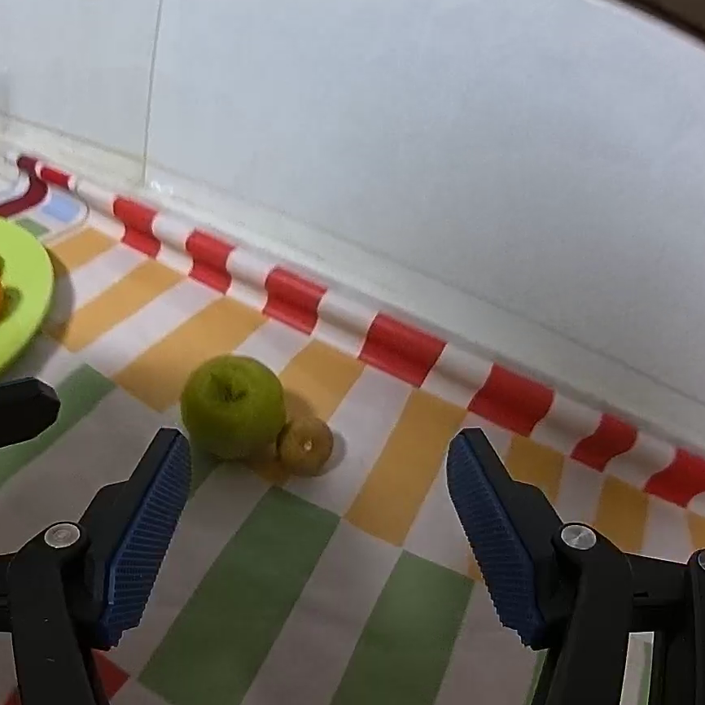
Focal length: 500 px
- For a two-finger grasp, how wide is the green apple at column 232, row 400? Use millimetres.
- 47 millimetres
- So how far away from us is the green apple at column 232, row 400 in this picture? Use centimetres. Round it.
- 21 centimetres
